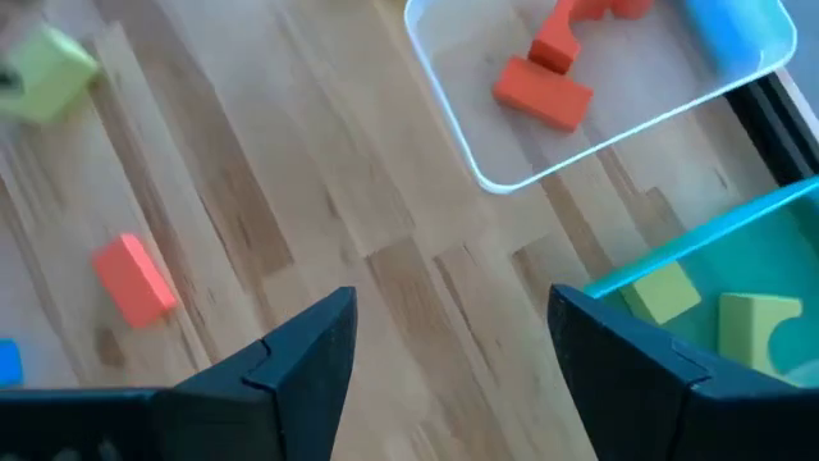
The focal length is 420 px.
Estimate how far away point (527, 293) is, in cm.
29.0
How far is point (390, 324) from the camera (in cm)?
29.3
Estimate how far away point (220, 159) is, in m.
0.30
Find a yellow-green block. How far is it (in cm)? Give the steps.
Position in the image: (660, 295)
Edge pixels: (649, 274), (672, 317)
Size in the image = √((672 − 649)² + (317 − 274)²) = 49 px
Actual size ≈ 2.9 cm
Distance = focal length × actual size ÷ size in the image = 420 × 2.9 ÷ 49 = 24.9 cm
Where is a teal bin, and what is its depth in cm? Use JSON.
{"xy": [749, 254], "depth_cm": 28.0}
